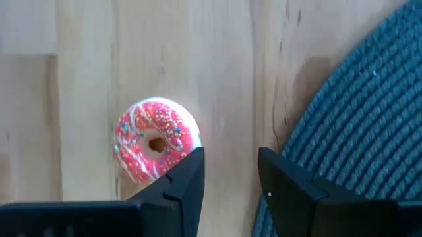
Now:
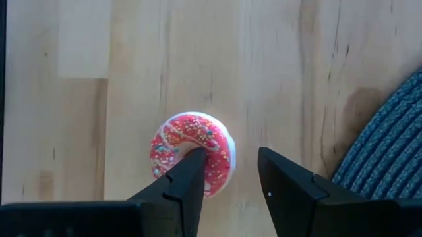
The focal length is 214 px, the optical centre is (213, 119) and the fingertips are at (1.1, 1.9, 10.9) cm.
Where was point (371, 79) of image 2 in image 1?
[321, 48]
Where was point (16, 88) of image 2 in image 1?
out of view
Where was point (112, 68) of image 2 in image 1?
[62, 42]
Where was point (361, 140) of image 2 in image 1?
[310, 111]
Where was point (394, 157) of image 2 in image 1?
[341, 127]
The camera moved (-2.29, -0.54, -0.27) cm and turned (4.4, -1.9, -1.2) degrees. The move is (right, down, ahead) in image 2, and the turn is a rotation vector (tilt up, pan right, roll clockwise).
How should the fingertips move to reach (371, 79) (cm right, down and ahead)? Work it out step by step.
Match in image 1: (321, 48)
Lens distortion: small
Corrected for the turn = (321, 48) rotated by (-4.4, 1.9, 1.2) degrees = (329, 67)
Disparity in x = 329 - 371 = -42 px
Pixels from centre = 329 - 213 = 116 px
Depth = (focal length * move right - pixels from centre * move ahead) / disparity = (214 * (-2.29) - 116 * (-0.27)) / (-42) = (-490.06 - (-31.32)) / (-42) = -458.74 / (-42) = 10.9 cm
Right of the camera = (x - centre x) * depth / focal length = (371 - 213) * 10.9 / 214 = 8.0 cm
Down from the camera = (y - centre y) * depth / focal length = (79 - 119) * 10.9 / 214 = -2.0 cm
From the fingertips = (right, down, depth) - fingertips = (8.0, -2.0, 10.9) - (1.1, 1.9, 10.9) = (6.9, -3.9, 0.0) cm
Between the fingers? no
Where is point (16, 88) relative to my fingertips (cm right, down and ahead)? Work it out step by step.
Match in image 1: out of view, so can't triangulate
Depth by eye ≈ 16.4 cm
Right of the camera ≈ -15.3 cm
Down from the camera ≈ -2.4 cm
From the fingertips = (right, down, depth) - fingertips = (-15.3, -2.4, 16.4) - (1.1, 1.9, 10.9) = (-16.4, -4.3, 5.5) cm
Between the fingers? no
